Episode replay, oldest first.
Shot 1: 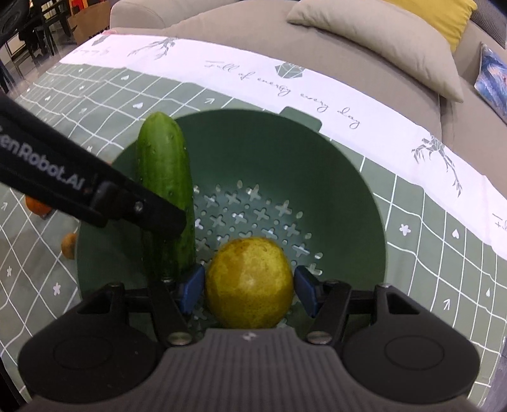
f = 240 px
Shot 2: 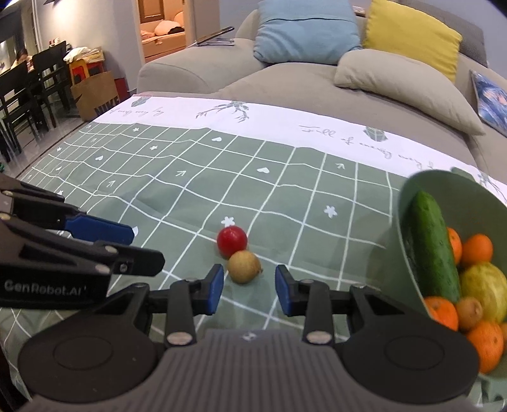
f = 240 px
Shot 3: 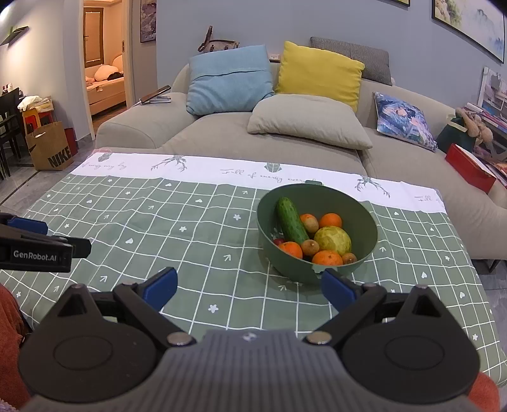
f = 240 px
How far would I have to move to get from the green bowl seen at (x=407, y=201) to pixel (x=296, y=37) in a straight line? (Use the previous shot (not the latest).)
87 cm
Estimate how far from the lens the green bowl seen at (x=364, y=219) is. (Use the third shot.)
37 cm
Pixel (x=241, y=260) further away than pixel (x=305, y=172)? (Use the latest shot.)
No
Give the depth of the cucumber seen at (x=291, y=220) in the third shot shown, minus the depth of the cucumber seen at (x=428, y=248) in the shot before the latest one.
23 cm
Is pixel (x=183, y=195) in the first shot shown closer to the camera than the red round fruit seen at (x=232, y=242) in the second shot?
Yes
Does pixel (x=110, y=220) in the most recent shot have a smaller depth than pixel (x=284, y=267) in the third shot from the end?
No
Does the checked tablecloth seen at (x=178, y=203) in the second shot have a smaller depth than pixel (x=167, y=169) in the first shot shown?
No
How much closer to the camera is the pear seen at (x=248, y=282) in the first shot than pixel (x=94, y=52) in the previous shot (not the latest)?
130 cm
